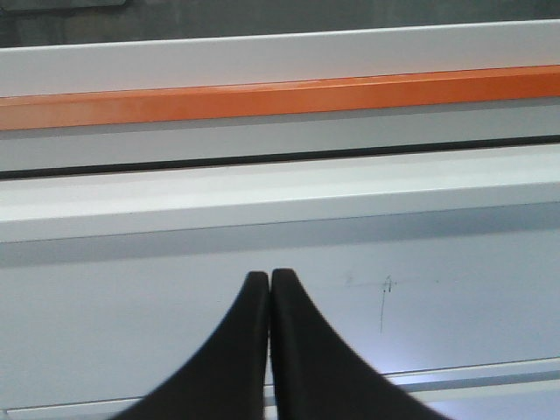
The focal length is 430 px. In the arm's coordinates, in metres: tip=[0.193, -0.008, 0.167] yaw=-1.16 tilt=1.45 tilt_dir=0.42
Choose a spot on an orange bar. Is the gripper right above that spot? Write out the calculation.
Orange bar: pixel (68, 109)
Going straight down, the gripper lands: below the image
Error right in the image ≈ -0.152 m
Error up in the image ≈ 0.227 m
Image right, in the arm's axes = (cos(yaw), sin(yaw)) = (cos(-1.16), sin(-1.16)) = (0.399, -0.917)
Image up, in the arm's axes = (-sin(yaw), cos(yaw)) = (0.917, 0.399)
Move = error right × image right + error up × image up = -0.152 × (0.399, -0.917) + 0.227 × (0.917, 0.399) = (0.148, 0.230) m
Target = tip + move = (0.193, -0.008) + (0.148, 0.230) = (0.341, 0.222) m
Distance to move = √(0.148² + 0.230²) = 0.274 m
Lined up (within 0.02 m)? 0.274 ≥ 0.02, so no
